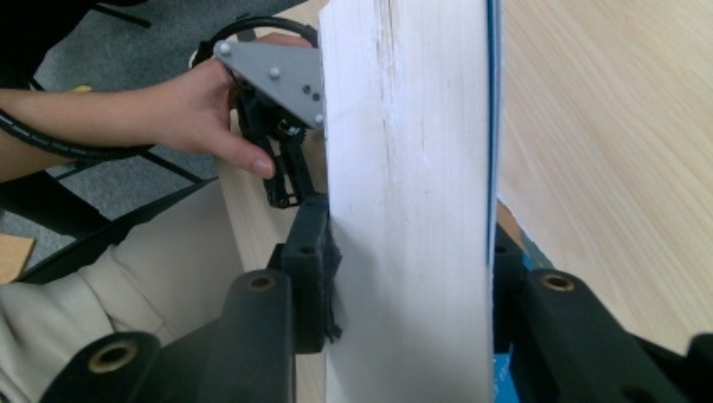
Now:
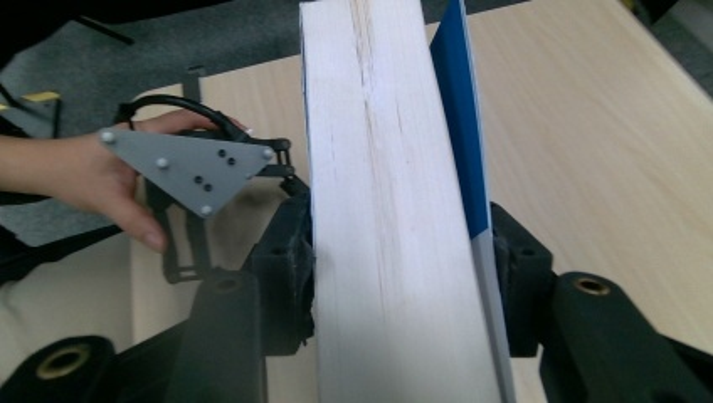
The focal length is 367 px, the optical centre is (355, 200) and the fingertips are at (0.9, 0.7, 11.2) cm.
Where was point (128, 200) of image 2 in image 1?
[228, 133]
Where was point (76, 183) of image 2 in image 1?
[178, 122]
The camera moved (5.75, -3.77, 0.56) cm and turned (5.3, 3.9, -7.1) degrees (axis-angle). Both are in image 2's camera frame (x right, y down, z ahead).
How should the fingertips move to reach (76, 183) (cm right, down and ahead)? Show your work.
Match in image 1: (178, 122)
Lens distortion: small
With the camera's turn undone = (178, 122) rotated by (-5.3, -3.9, 7.1) degrees = (159, 132)
Parallax in x = 159 - 76 = 83 px
Pixels from centre = 159 - 355 = -196 px
Depth = (focal length * move right - pixels from centre * move ahead) / parallax = (367 * 5.75 - (-196) * 0.56) / 83 = (2110.25 - (-109.76)) / 83 = 2220.01 / 83 = 26.7 cm
Right of the camera ≈ -20.6 cm
Down from the camera ≈ -1.3 cm
Offset = (right, down, depth) - fingertips = (-20.6, -1.3, 26.7) - (0.9, 0.7, 11.2) = (-21.5, -2.0, 15.5) cm
Between the fingers? no
